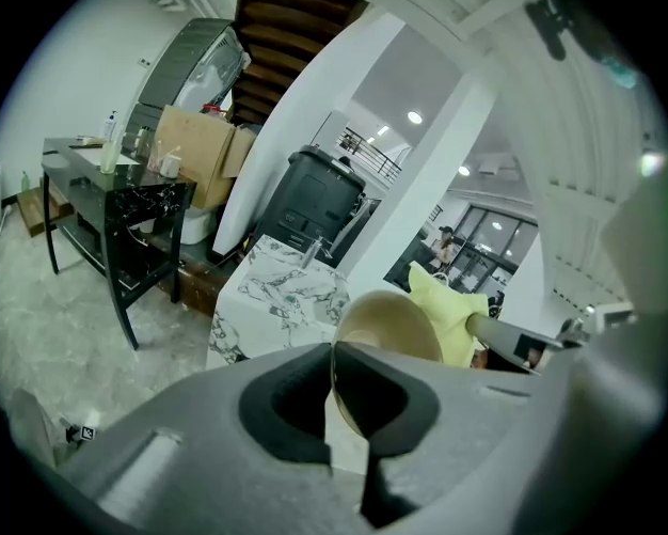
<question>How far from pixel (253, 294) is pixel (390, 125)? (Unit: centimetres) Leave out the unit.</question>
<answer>664.9</answer>
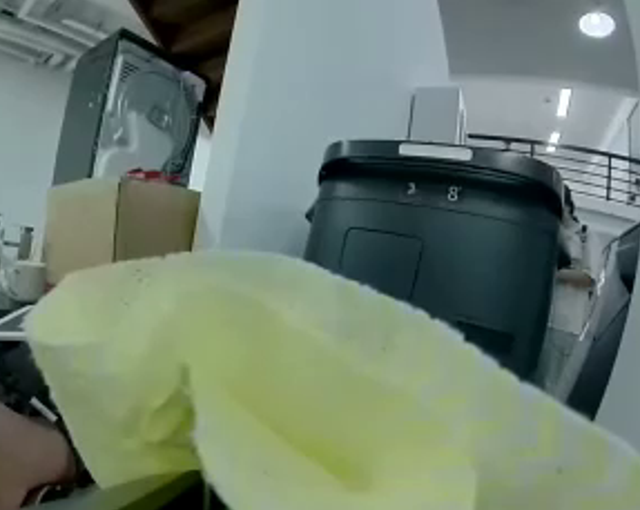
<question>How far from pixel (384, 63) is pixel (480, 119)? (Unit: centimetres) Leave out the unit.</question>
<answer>475.3</answer>
